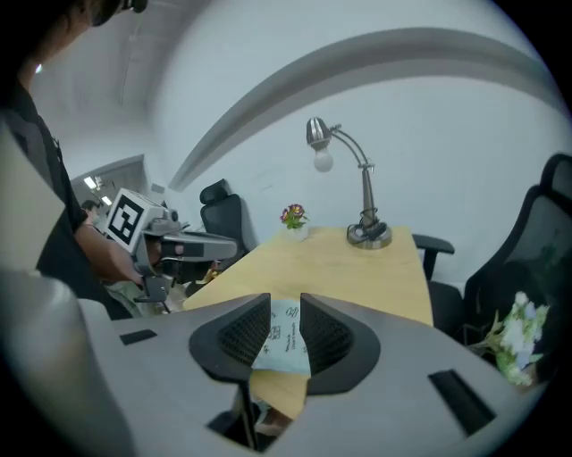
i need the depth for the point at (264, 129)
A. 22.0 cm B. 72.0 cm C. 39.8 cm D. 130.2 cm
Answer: B. 72.0 cm
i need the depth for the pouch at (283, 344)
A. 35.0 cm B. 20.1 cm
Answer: B. 20.1 cm
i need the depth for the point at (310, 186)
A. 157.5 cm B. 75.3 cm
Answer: B. 75.3 cm
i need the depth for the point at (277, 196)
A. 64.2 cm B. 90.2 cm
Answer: B. 90.2 cm
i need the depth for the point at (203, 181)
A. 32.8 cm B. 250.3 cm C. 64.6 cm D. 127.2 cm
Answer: D. 127.2 cm
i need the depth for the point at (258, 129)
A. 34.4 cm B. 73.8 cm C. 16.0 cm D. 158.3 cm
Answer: B. 73.8 cm
